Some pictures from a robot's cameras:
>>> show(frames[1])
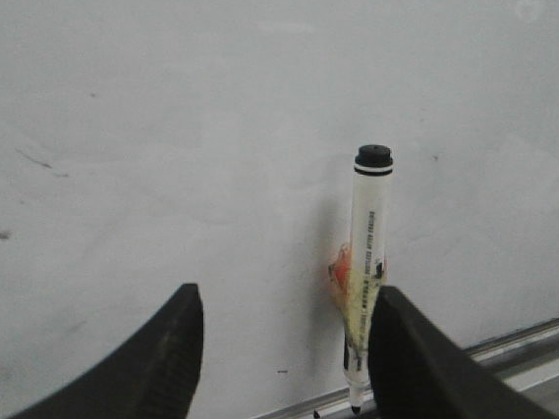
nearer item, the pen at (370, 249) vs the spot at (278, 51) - The spot at (278, 51)
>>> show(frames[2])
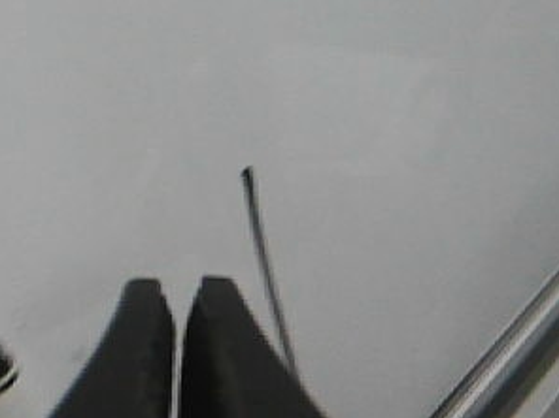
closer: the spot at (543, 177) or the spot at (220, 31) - The spot at (220, 31)
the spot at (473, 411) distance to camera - 428 millimeters
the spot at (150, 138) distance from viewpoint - 280 millimeters
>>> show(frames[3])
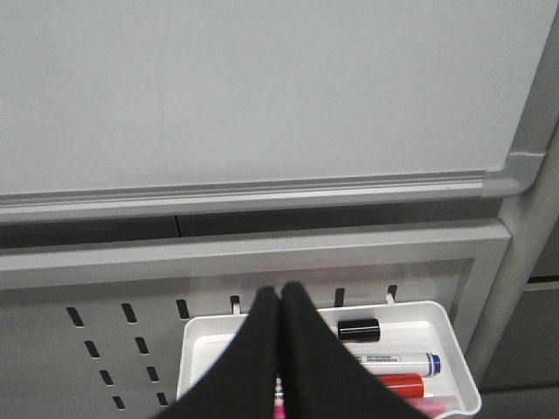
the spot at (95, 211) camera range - 254 millimeters
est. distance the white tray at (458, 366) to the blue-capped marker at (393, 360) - 45 millimeters
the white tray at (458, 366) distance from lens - 300 millimeters
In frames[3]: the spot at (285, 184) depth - 264 millimeters
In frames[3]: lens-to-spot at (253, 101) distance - 236 millimeters
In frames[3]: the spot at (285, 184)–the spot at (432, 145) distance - 93 millimeters
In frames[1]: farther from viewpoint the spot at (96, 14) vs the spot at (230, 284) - The spot at (230, 284)
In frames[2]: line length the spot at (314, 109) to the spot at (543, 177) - 183 millimeters
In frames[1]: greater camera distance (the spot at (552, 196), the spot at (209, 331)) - The spot at (552, 196)
